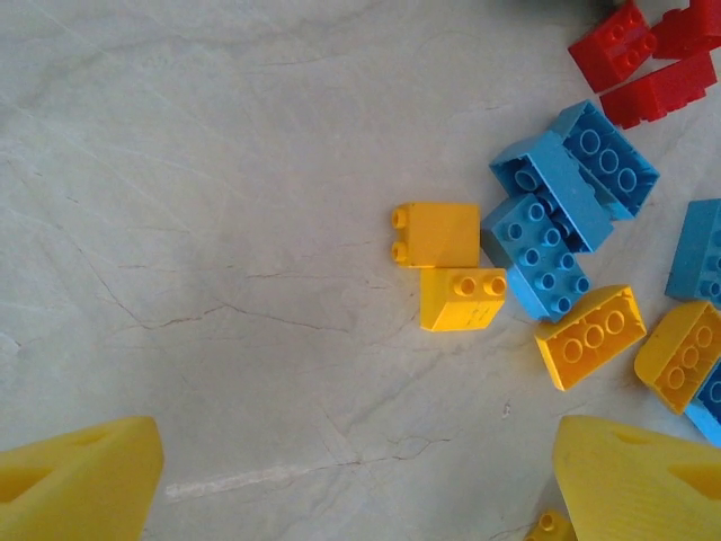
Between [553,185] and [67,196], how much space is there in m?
0.22

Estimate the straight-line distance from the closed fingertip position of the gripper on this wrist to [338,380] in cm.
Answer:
12.7

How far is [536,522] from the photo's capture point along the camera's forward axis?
25.6 centimetres

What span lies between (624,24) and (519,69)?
0.198 ft

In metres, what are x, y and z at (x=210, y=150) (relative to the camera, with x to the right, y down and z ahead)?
(-0.064, -0.054, 0.197)

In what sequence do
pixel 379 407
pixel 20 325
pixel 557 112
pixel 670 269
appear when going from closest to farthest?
1. pixel 20 325
2. pixel 379 407
3. pixel 557 112
4. pixel 670 269

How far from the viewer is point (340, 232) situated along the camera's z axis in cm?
21.6

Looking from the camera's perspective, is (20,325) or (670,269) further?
(670,269)

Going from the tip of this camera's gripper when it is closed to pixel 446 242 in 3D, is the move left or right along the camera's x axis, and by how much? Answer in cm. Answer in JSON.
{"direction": "right", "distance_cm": 4.4}

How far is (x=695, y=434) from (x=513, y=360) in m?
0.16

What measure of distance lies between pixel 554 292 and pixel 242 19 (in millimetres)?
203

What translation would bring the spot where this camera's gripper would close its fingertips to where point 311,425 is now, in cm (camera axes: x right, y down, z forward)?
(-2.1, 3.9, 12.2)

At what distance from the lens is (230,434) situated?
0.20m

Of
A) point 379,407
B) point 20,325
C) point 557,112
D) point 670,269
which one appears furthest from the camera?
point 670,269

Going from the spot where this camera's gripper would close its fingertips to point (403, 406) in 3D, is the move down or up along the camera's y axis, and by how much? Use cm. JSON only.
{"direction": "down", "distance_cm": 3.4}

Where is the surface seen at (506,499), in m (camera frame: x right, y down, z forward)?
(0.087, 0.130, 0.250)

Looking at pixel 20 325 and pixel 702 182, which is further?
pixel 702 182

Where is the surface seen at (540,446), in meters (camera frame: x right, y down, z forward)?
(0.108, 0.102, 0.255)

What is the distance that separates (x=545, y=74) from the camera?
0.25m

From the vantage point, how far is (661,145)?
0.28 metres

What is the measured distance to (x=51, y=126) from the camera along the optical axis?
0.18 m

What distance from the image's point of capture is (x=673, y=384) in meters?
0.26

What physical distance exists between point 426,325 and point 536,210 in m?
0.08

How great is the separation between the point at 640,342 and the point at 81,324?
0.31 metres

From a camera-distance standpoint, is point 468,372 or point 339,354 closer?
point 339,354

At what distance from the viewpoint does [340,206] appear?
216 mm

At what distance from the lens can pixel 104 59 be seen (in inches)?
7.22
